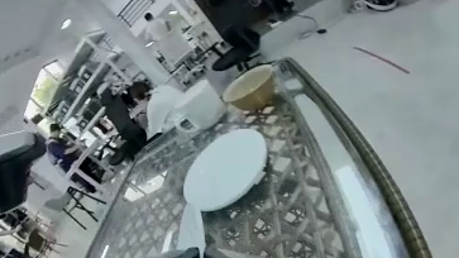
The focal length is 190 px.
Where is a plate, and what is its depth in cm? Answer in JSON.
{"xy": [229, 165], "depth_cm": 30.8}
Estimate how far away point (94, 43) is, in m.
2.15
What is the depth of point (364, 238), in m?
0.13
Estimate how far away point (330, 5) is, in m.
1.93
